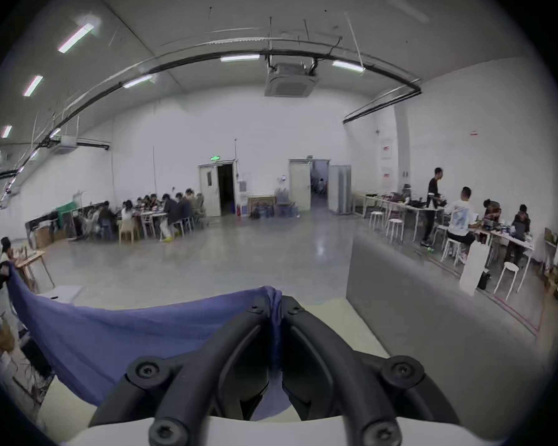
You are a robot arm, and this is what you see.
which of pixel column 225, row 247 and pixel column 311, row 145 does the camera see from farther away Pixel column 311, row 145.
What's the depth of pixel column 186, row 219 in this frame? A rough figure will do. 4.9 m.
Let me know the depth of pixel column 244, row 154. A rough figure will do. 6.4 m.
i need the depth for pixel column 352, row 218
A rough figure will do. 5.9 m.
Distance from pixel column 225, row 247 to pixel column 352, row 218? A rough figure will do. 4.3 m.
